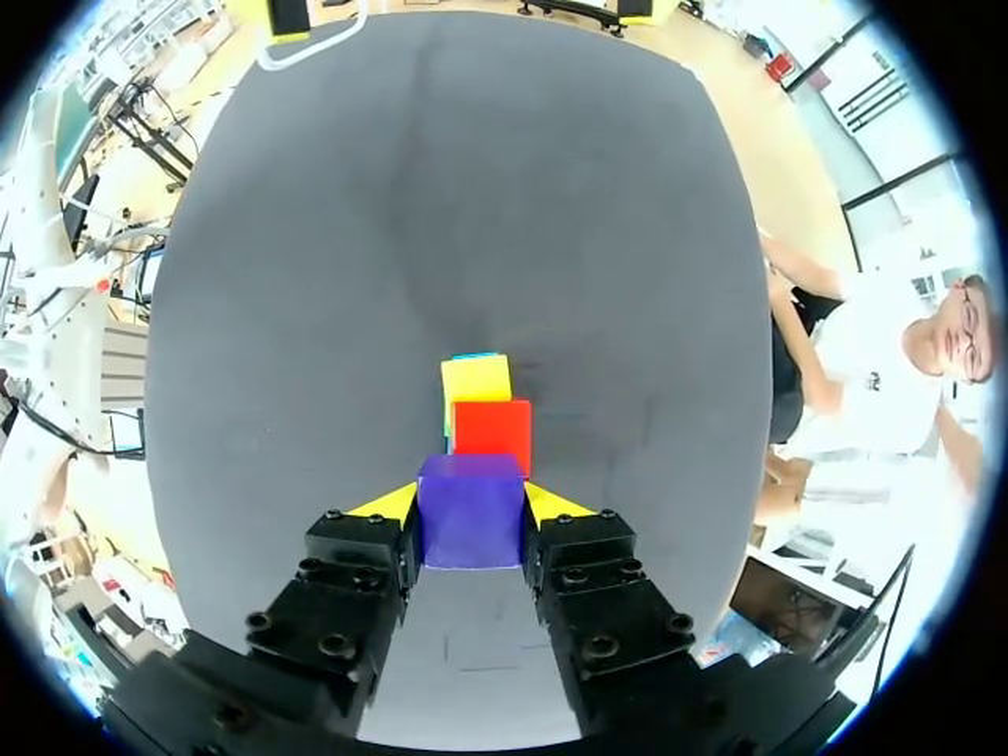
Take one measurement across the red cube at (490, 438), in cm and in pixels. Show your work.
Real size ≈ 2.9 cm
Edges: (452, 438), (531, 438)
Size in pixels = 531 - 452 = 79 px
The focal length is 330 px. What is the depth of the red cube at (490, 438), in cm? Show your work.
Depth = focal length × real size / size in pixels = 330 × 2.9 / 79 = 12.1 cm
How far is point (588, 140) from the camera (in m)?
0.254
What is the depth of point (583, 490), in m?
0.238
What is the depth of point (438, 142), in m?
0.245
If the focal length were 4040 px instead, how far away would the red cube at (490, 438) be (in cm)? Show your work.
Depth = focal length × real size / size in pixels = 4040 × 2.9 / 79 = 148.3 cm
